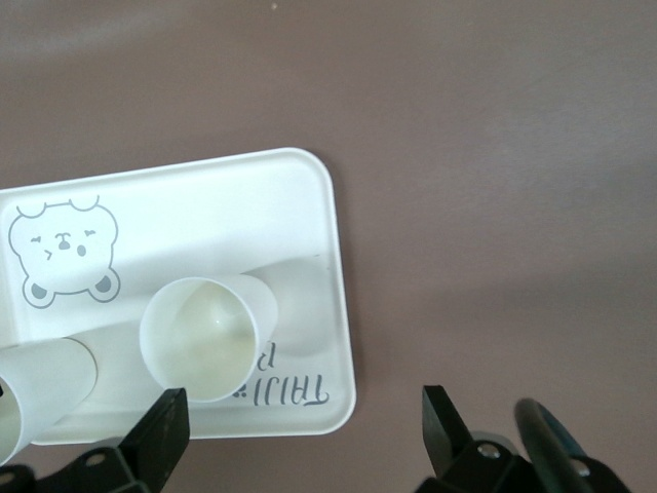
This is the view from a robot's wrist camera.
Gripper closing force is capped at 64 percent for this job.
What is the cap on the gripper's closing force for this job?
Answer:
The closing force is capped at 64 percent.
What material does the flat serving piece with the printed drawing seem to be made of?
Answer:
Probably white plastic
What is the depth value of the spot at 325,355?
Answer:
31.0 cm
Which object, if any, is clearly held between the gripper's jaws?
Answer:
Nothing is clearly held between the jaws.
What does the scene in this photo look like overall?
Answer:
A white tray with a cartoon bear drawing and some lettering lies on a plain brownish surface. Two white cups are on the left side of the view, over the tray. Black gripper parts show along the bottom edge.
